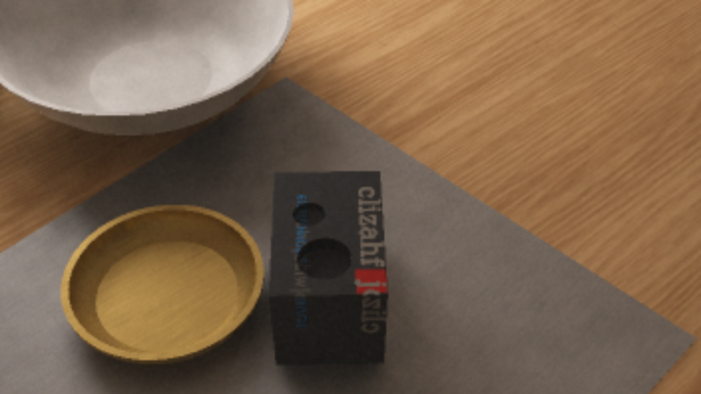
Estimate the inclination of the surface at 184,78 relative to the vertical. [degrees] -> About 90 deg.
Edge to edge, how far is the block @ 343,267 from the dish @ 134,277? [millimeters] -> About 6 mm.
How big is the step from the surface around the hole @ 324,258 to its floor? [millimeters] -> About 7 mm.
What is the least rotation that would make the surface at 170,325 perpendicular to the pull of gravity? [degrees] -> About 0 deg.
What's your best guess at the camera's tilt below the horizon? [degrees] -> About 45 deg.
